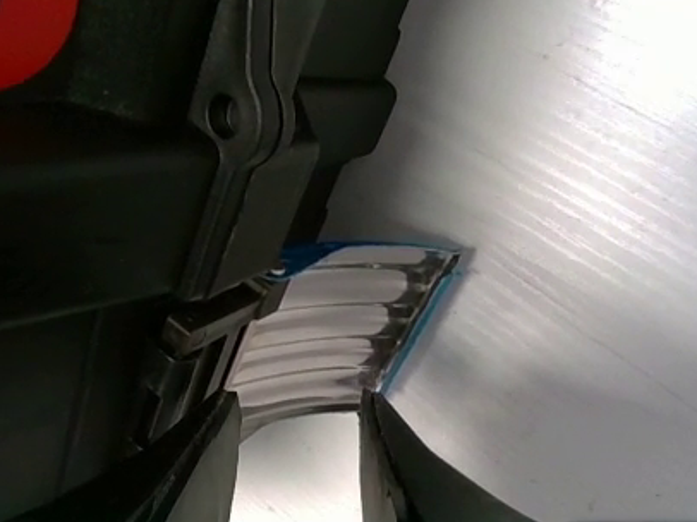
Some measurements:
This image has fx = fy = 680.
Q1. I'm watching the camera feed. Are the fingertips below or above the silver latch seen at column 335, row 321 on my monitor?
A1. below

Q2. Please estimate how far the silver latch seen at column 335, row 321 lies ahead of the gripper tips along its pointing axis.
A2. around 4 centimetres

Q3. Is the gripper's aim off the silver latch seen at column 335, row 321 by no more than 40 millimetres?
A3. yep

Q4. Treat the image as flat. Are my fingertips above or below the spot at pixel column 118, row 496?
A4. above

